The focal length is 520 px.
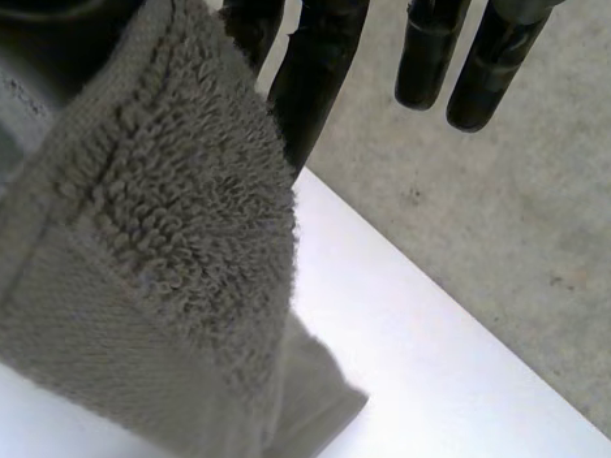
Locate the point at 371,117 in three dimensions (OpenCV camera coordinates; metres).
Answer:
(0.092, -0.156, 0.733)

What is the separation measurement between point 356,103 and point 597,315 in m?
0.411

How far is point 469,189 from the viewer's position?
686mm

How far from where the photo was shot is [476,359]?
0.616 meters

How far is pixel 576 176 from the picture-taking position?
62.8cm

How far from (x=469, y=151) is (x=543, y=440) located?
0.351 meters

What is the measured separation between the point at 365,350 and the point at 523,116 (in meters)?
0.355

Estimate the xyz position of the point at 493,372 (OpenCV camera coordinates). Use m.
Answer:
(0.221, 0.170, 0.617)

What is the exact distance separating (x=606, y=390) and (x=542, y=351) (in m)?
0.081

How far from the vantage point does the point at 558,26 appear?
2.015 ft

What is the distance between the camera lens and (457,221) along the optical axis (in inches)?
27.50

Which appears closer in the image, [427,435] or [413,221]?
[427,435]

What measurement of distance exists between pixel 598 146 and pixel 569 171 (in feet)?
0.129

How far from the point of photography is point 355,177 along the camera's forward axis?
75.8 centimetres

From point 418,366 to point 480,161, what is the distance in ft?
0.936

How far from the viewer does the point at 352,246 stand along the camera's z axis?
0.663 meters

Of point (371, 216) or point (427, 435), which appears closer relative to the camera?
point (427, 435)

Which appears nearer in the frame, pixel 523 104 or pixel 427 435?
pixel 427 435

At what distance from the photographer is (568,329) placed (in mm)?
655

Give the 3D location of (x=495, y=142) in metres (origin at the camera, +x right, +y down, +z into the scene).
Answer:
(0.238, -0.109, 0.663)

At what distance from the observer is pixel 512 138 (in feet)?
2.143
